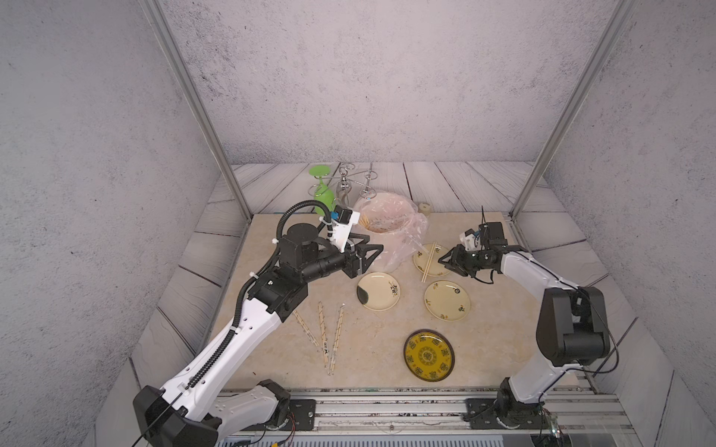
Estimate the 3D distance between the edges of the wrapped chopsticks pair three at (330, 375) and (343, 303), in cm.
22.3
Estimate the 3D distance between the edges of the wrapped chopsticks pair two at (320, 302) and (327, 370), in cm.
21.2
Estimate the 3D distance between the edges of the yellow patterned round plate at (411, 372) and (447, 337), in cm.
15.1
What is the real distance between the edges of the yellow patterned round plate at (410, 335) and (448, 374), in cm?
15.0
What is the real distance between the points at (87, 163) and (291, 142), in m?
0.578
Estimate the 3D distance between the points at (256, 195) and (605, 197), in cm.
121.6
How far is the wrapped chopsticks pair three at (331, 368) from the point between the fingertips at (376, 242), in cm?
42.9
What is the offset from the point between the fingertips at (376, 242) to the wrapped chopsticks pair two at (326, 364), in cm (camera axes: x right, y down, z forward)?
-14.1, 36.6, 17.2
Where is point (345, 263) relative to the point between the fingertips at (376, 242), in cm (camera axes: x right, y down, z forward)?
-6.8, 4.2, -6.5
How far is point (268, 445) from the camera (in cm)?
70.6
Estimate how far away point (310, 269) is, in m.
0.552
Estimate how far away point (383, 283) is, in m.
1.001
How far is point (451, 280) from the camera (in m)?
0.999
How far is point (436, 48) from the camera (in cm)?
79.9
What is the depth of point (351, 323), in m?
0.919
